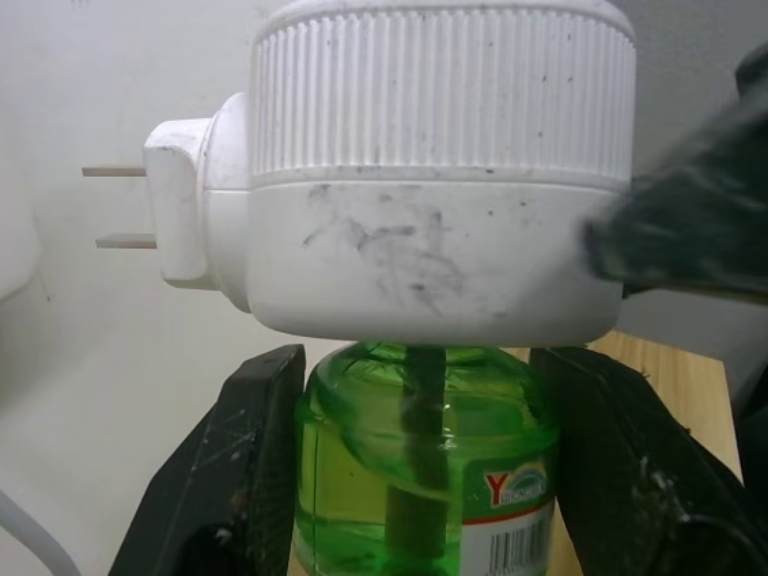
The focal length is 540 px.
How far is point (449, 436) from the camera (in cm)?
6.9
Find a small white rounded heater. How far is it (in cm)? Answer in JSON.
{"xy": [409, 166], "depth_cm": 5.7}
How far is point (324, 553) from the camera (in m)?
0.077
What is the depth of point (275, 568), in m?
0.070
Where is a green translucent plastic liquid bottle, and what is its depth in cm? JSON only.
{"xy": [427, 443], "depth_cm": 6.9}
